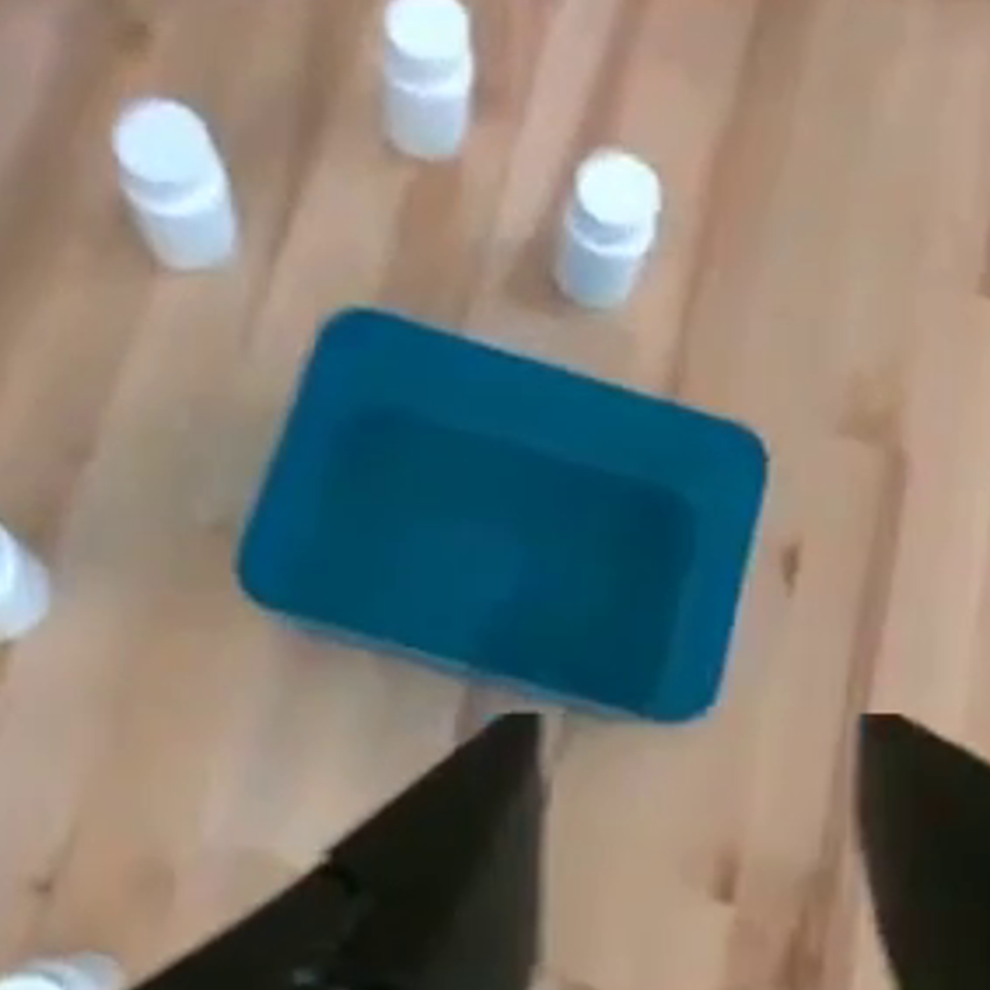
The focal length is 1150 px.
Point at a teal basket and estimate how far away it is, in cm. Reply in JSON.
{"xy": [508, 561], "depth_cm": 49.7}
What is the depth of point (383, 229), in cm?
52.7
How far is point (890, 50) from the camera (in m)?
0.607
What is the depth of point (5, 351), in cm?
48.3
